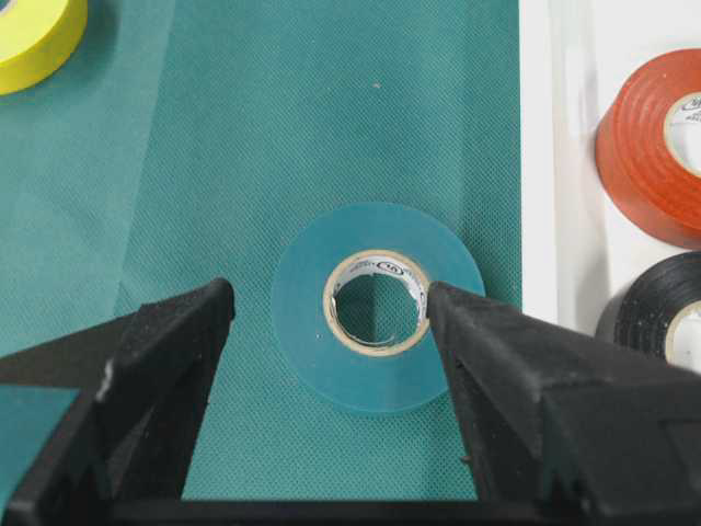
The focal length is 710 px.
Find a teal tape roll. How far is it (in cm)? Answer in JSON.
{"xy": [398, 241], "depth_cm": 24.6}
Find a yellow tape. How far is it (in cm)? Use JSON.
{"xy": [39, 30], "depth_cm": 26.7}
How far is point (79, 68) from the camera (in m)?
0.285
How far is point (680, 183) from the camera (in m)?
0.249
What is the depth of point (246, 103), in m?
0.281
